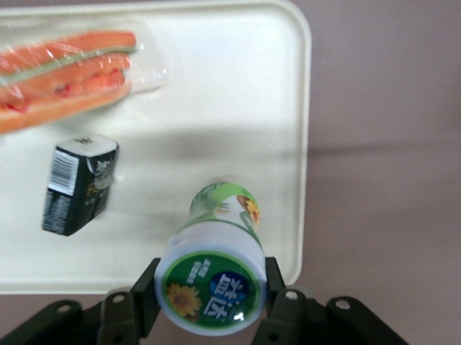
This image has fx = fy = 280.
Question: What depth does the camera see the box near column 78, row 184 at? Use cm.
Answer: 20.7

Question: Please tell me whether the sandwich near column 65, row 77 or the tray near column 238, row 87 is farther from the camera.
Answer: tray

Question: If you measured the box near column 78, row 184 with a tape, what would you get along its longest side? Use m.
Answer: 0.081

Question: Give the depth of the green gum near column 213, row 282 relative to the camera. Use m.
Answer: 0.128

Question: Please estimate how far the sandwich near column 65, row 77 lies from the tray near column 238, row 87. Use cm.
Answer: 12.6

